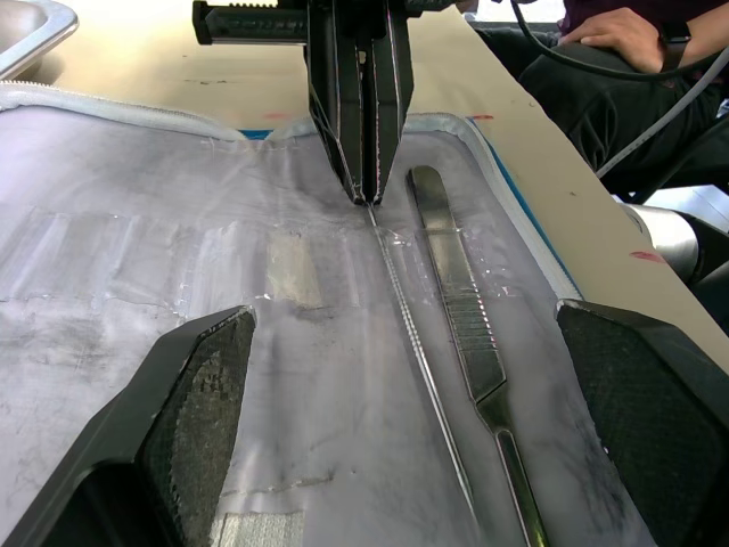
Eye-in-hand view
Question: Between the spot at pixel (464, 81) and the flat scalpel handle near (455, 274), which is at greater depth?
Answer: spot at pixel (464, 81)

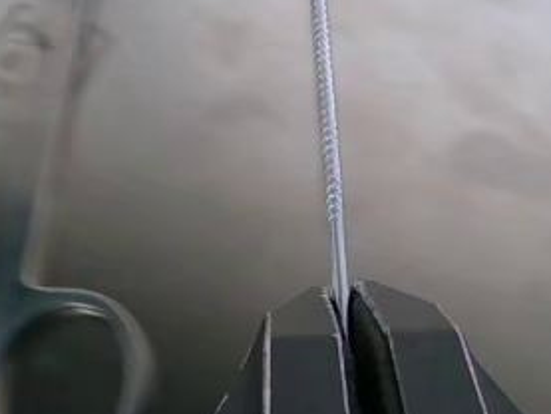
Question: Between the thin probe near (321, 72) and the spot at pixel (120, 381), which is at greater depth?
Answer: thin probe near (321, 72)

